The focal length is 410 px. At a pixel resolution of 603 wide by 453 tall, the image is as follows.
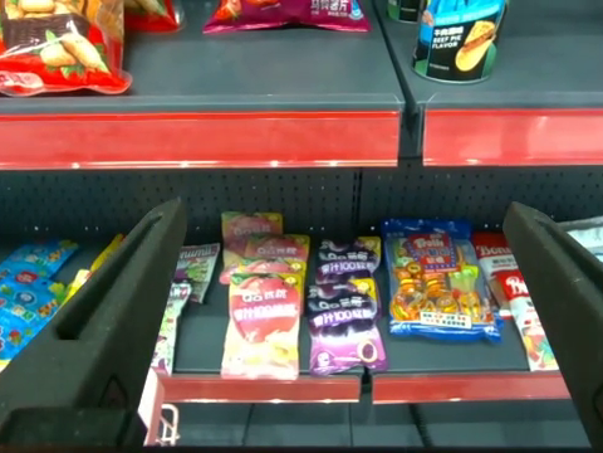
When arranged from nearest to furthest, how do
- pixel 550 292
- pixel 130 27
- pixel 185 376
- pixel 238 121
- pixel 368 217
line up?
pixel 550 292, pixel 238 121, pixel 130 27, pixel 185 376, pixel 368 217

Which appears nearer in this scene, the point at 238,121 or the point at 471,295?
the point at 238,121

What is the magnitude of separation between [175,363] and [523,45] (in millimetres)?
583

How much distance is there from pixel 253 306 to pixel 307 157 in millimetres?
380

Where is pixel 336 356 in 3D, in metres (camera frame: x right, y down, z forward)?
(0.050, 0.188, 0.585)

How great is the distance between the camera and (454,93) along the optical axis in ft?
0.993

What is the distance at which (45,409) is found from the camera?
0.065m

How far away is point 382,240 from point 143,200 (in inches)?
17.04

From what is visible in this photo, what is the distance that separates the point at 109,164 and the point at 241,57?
149 millimetres

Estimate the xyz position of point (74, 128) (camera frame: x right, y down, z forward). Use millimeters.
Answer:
(-167, -71, 309)

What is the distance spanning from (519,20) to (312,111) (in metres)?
0.288

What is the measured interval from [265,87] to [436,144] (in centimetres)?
13.4

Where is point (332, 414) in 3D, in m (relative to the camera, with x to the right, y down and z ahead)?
(0.072, 0.436, 0.936)

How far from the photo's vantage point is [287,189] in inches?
28.37

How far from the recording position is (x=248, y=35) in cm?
42.1

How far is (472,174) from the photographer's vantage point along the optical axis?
0.691 m

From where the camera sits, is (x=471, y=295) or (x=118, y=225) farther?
(x=118, y=225)

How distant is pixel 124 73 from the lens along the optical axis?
0.326m

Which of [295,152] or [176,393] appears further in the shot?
[176,393]

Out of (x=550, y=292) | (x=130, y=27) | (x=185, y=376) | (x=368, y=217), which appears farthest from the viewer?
(x=368, y=217)

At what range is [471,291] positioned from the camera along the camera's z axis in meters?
0.635

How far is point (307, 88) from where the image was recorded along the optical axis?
0.309 meters

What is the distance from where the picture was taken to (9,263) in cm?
75.4
